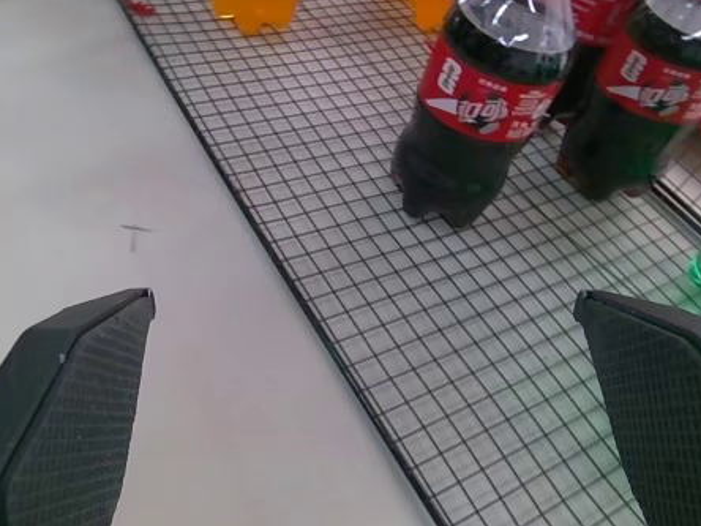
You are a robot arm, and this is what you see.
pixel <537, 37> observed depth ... 26.4 cm
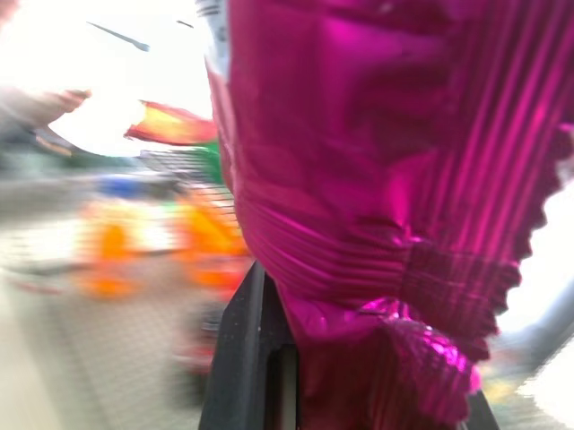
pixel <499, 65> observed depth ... 4.9 cm
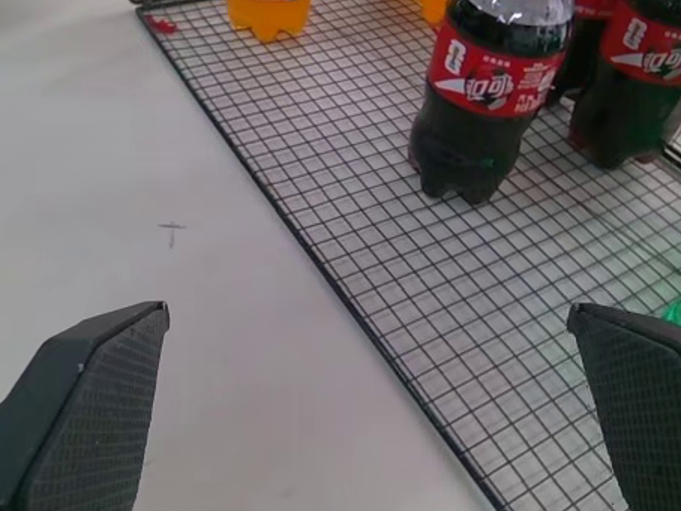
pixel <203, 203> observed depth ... 31.3 cm
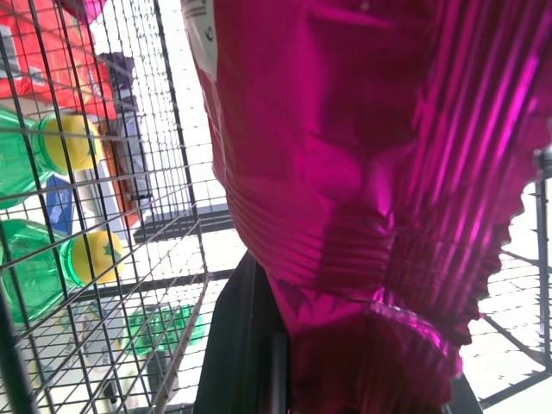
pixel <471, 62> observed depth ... 4.7 cm
